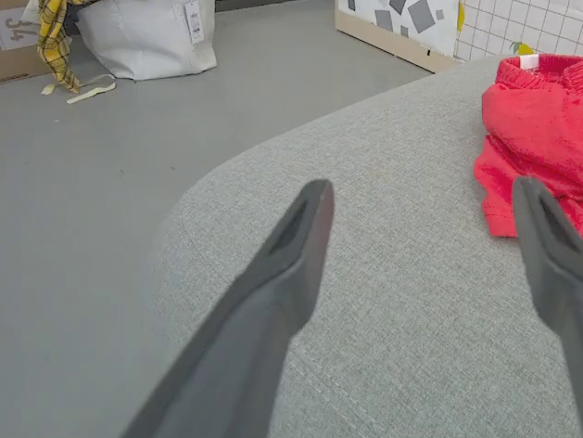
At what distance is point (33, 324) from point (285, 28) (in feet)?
3.827

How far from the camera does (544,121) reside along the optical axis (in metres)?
0.266

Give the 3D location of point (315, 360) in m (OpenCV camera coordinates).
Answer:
(0.013, 0.069, 0.239)

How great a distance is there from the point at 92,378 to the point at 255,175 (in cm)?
42.9

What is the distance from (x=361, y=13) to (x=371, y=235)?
4.143 feet

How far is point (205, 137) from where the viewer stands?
105.1 centimetres

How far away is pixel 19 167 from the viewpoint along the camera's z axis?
101.6 centimetres

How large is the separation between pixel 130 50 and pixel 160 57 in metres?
0.070

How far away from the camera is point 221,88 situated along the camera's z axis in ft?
4.038

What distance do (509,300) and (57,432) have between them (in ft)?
1.852

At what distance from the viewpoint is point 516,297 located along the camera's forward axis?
24.1cm

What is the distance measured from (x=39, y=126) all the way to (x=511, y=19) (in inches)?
43.14

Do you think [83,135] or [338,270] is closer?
[338,270]

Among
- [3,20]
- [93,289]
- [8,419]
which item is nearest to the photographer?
[8,419]

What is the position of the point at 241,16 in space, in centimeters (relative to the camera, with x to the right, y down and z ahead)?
(-18.2, -72.4, 165.2)

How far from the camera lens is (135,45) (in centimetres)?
120.1

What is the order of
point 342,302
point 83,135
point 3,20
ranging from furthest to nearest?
1. point 3,20
2. point 83,135
3. point 342,302

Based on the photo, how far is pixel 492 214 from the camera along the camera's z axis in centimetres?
27.7

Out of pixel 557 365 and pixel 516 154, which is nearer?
pixel 557 365

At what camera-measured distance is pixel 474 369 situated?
220mm

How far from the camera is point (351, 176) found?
0.342 metres

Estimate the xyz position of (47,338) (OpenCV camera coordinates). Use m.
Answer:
(-0.314, 0.154, 0.713)

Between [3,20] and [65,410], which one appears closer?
[65,410]
